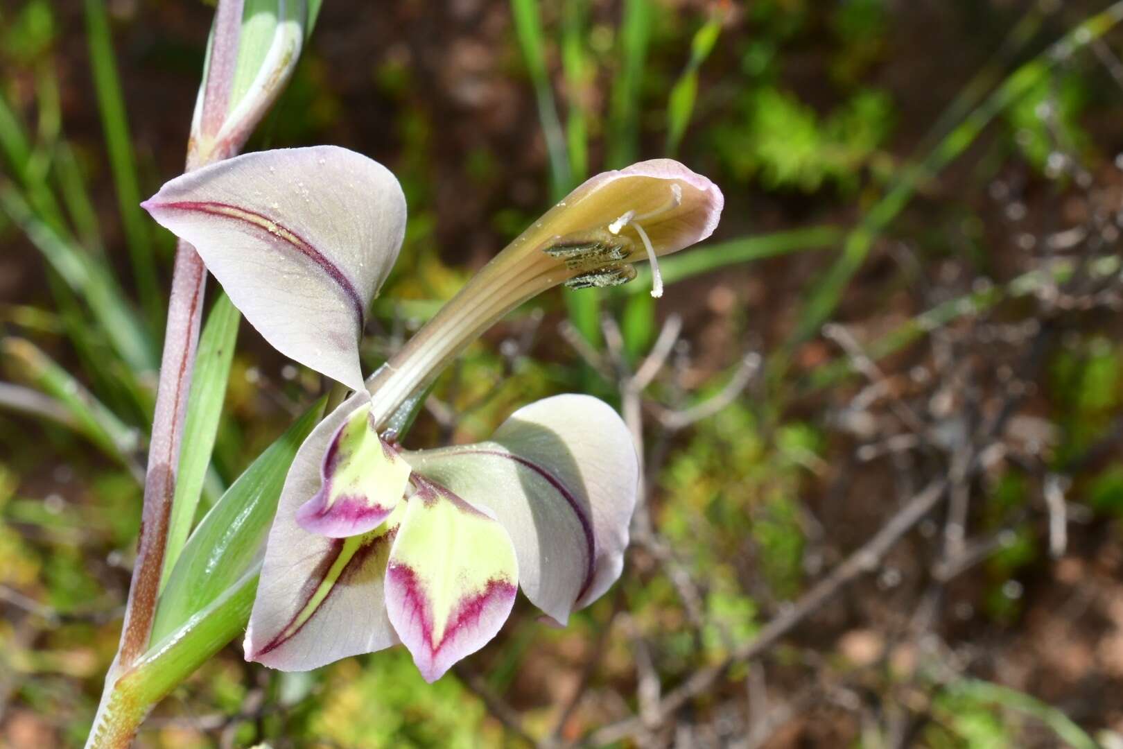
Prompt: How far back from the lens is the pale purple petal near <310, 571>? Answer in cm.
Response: That's 14.2 centimeters.

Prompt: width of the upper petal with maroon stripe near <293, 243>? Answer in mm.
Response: That'd be about 19 millimeters.

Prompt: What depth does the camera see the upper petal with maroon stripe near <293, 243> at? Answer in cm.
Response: I'd say 14.3 centimeters.

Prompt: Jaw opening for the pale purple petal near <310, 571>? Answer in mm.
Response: Around 12 millimeters, I'd say.

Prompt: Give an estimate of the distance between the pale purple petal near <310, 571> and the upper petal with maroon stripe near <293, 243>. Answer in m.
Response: Estimated: 0.033 meters.

